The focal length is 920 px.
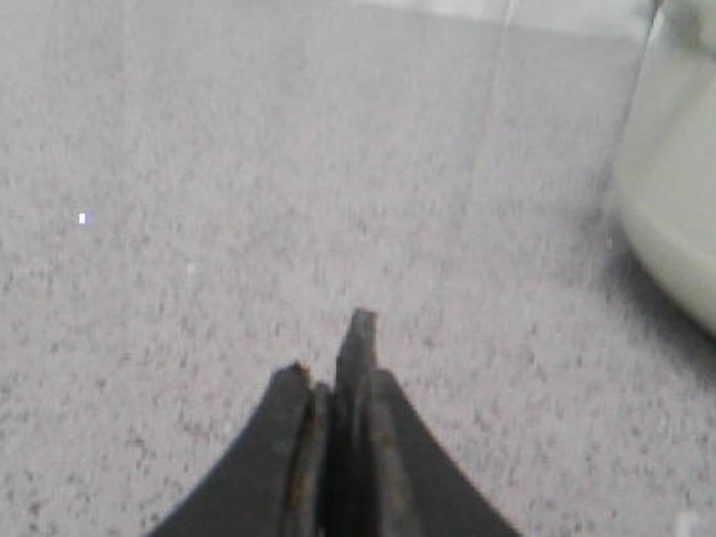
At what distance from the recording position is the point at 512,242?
0.376 meters

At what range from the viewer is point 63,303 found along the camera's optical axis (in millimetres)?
289

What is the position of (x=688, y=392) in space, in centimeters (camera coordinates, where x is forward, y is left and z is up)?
(29.6, -10.3, -3.9)

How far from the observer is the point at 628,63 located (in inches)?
27.14

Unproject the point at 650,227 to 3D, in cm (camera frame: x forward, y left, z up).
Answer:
(31.6, -9.9, 1.4)

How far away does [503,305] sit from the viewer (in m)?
0.329

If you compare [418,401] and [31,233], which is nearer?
[418,401]

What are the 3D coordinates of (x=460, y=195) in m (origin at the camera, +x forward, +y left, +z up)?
(0.413, -0.046, 0.033)

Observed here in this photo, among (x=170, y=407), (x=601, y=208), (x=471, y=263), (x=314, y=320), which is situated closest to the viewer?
(x=170, y=407)

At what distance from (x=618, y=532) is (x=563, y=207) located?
0.209 metres

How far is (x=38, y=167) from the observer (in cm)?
37.7

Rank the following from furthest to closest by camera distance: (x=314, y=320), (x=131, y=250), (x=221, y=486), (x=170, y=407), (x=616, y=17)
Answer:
(x=616, y=17) > (x=131, y=250) > (x=314, y=320) > (x=170, y=407) > (x=221, y=486)

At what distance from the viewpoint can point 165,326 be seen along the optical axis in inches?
11.25

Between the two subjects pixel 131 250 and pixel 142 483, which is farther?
pixel 131 250

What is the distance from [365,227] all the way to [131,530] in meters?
0.183

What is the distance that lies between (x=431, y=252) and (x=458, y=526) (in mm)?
284

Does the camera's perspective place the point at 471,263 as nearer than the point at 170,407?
No

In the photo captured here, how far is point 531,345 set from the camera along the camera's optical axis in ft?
1.010

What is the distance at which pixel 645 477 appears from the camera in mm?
255

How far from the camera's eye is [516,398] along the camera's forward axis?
0.279 m

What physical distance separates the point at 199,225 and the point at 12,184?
77 millimetres

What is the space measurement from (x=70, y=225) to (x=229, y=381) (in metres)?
0.108

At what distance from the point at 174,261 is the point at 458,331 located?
0.331ft
